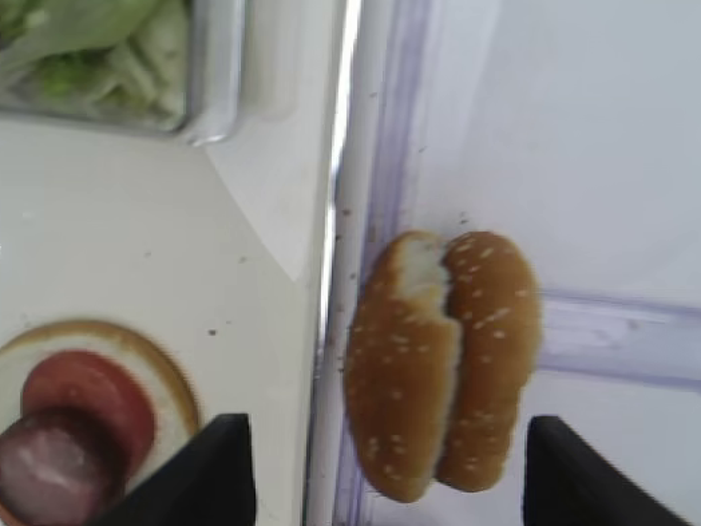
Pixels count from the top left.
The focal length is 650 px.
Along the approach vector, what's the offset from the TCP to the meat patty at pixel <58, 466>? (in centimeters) 10.8
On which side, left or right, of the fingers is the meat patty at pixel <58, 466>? left
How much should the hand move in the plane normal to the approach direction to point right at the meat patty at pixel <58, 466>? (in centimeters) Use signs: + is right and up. [-12.4, -8.0]
